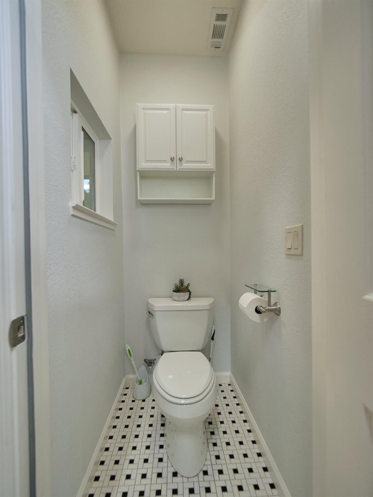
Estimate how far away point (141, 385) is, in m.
1.50
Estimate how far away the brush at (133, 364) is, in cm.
159.6
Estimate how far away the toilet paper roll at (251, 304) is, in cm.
95.7
